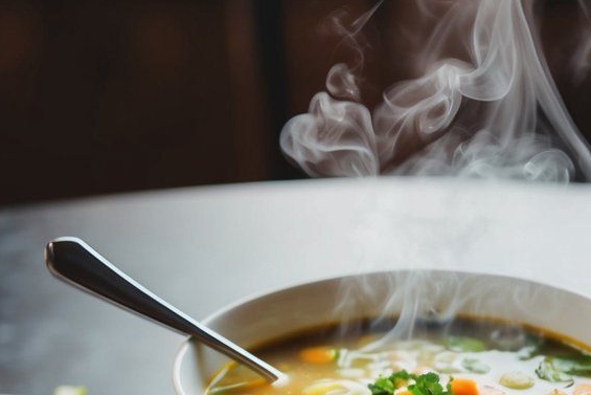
How far into the scene is the silver spoon, counting from the camera? -> About 738 millimetres.
How far into the scene is the spot at pixel (0, 231), counting from the camera? -> About 1063 millimetres.
How far into the scene is the spot at pixel (574, 369), counting from the camera? -> About 765 millimetres.
How far into the scene is the spot at pixel (314, 391), counting from the camera? -> About 758 millimetres.
How far into the scene is the spot at pixel (83, 344), counting from the camera? -> About 929 millimetres.
